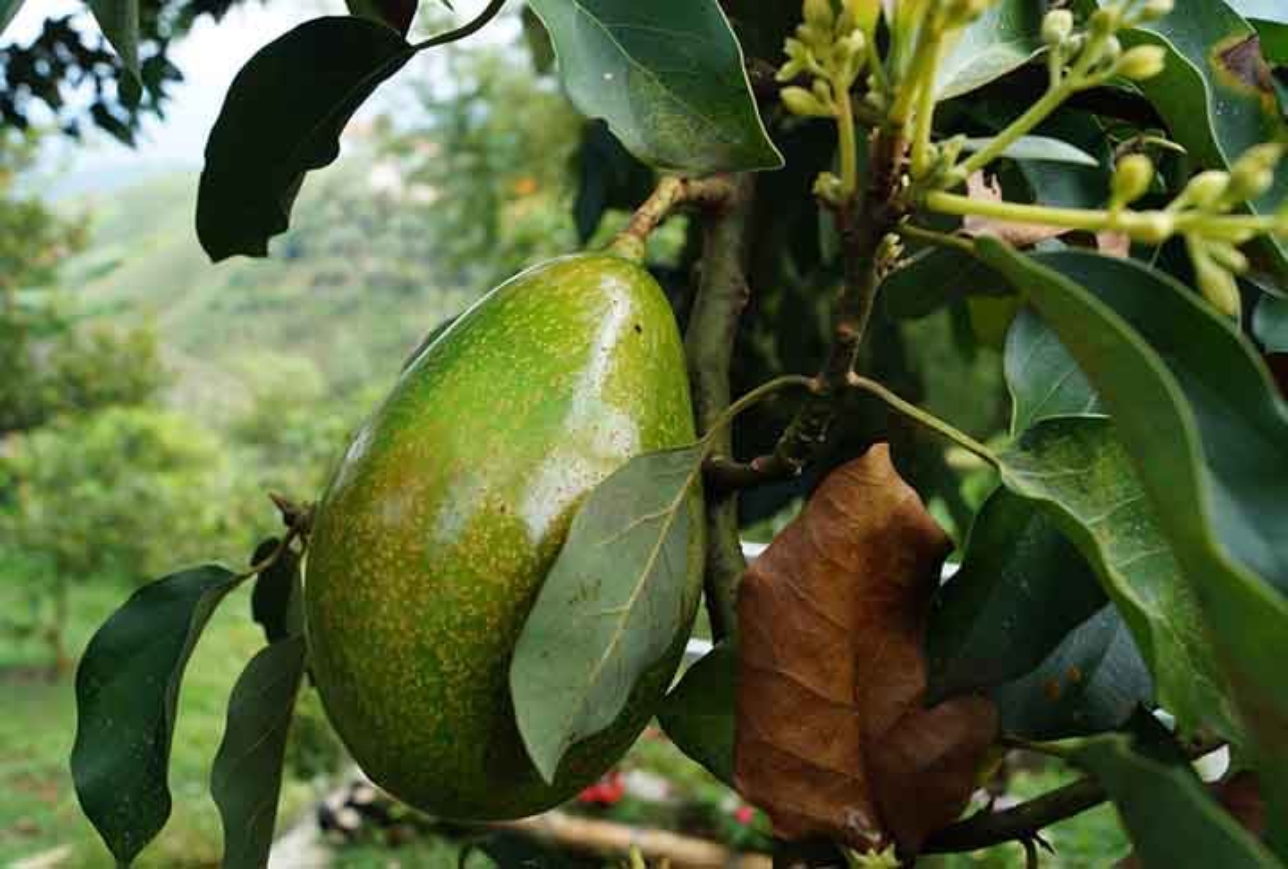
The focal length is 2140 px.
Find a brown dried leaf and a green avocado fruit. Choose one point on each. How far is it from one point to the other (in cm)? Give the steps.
Brown dried leaf: at (852, 673), depth ≈ 48.9 cm
Green avocado fruit: at (487, 528), depth ≈ 49.3 cm
Difference in the image plane ≈ 9.0 cm
Depth difference = 49.3 − 48.9 = 0.4 cm
Straight-line distance = √(difference in the image plane² + depth difference²) = √(9.0² + 0.4²) = 9.0 cm
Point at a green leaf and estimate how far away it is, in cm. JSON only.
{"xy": [610, 601], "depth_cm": 47.5}
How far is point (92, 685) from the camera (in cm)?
58.7
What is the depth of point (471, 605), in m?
0.490
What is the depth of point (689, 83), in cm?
47.4
